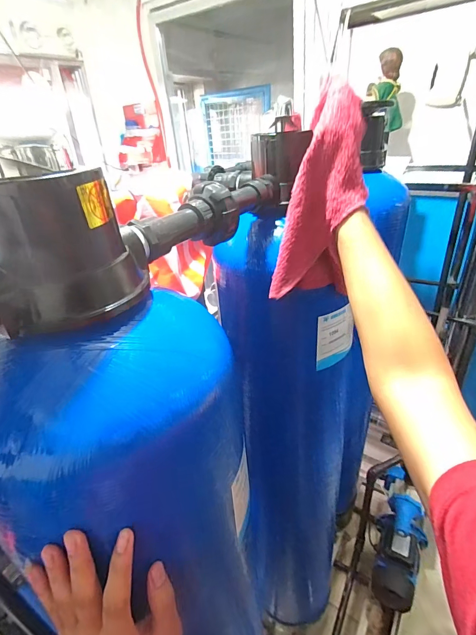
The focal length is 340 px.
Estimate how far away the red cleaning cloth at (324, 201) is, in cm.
42.6
